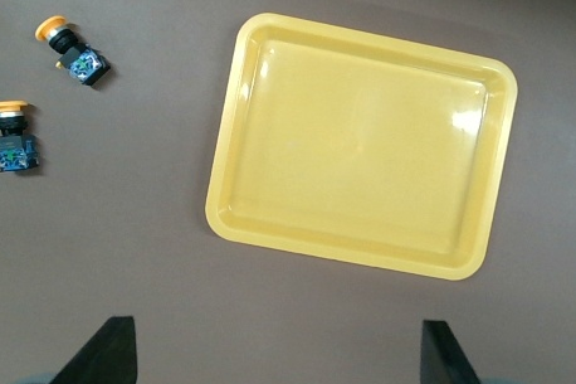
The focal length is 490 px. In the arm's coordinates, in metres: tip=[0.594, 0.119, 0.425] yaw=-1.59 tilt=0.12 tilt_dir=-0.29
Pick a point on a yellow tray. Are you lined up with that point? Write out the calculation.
Yellow tray: pixel (364, 141)
Spot straight below the gripper: (291, 203)
Offset right in the picture ≈ 0.089 m
Offset up in the picture ≈ 0.074 m
Picture right, in the arm's axes = (cos(yaw), sin(yaw)) = (cos(-1.59), sin(-1.59)) = (-0.019, -1.000)
Picture up, in the arm's axes = (-sin(yaw), cos(yaw)) = (1.000, -0.019)
Move = offset right · picture right + offset up · picture up = 0.089 · (-0.019, -1.000) + 0.074 · (1.000, -0.019) = (0.072, -0.090) m
Target = tip + move = (0.594, 0.119) + (0.072, -0.090) = (0.666, 0.029) m
Length of the move = √(0.072² + (-0.090)²) = 0.115 m
Lined up (within 0.02 m)? 0.115 ≥ 0.02, so no
